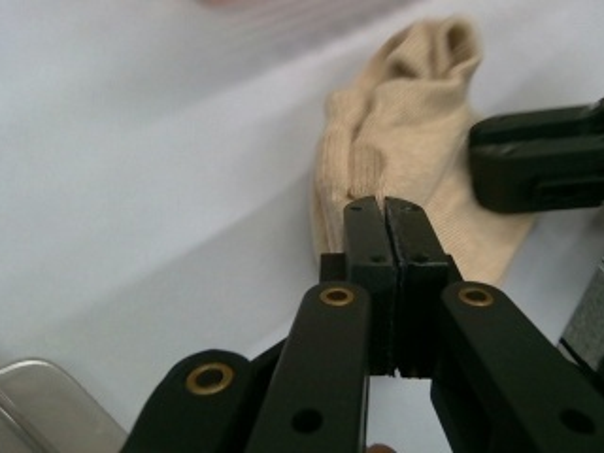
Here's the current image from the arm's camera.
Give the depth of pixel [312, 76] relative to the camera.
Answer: 15.5 centimetres.
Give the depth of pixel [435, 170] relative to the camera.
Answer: 10.9 centimetres.
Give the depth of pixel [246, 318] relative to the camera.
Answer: 11.2 centimetres.
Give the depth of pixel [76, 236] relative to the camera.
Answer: 10.9 centimetres.
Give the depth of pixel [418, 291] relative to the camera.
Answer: 7.5 centimetres.
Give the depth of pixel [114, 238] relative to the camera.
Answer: 11.1 centimetres.
